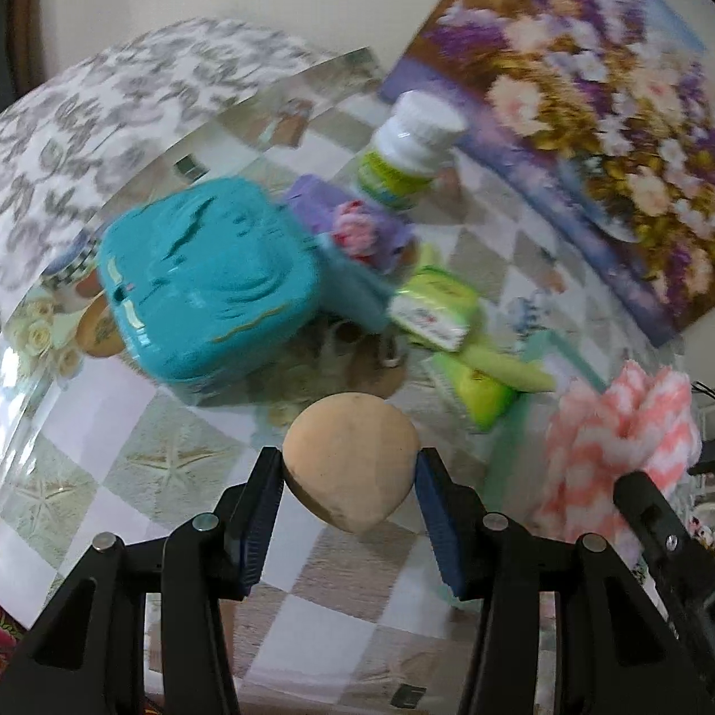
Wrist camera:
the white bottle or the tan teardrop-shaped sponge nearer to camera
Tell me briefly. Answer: The tan teardrop-shaped sponge, I think.
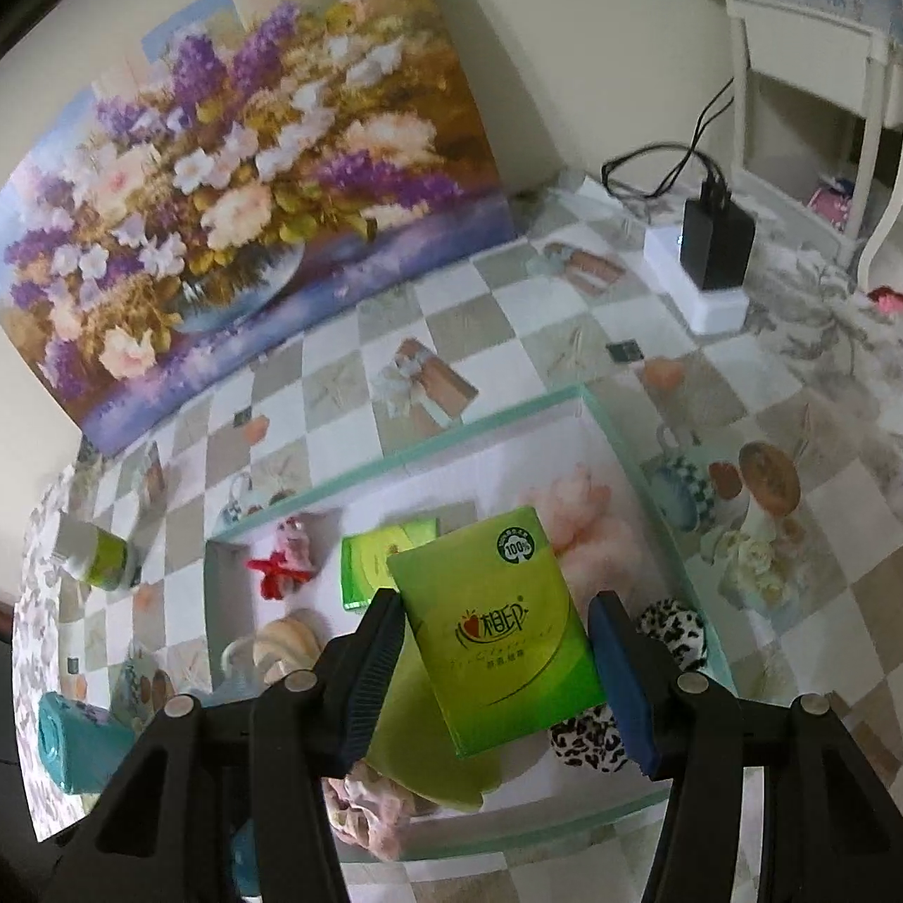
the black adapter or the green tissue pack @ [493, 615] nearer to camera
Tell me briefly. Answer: The green tissue pack, I think.
